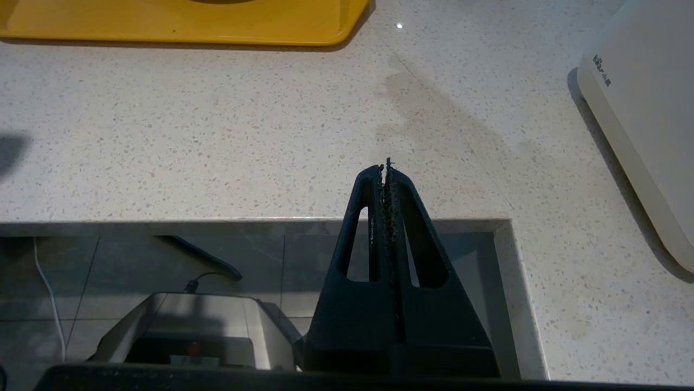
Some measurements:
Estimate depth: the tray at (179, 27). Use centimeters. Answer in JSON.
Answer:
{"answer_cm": 37}
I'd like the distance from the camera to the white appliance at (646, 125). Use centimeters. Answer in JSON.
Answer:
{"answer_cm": 27}
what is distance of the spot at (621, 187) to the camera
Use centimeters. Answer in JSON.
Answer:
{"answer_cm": 31}
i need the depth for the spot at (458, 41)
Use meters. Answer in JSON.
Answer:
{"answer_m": 0.38}
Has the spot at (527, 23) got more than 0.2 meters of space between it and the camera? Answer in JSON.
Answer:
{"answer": true}
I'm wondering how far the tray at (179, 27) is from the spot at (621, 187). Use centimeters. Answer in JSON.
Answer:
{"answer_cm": 46}
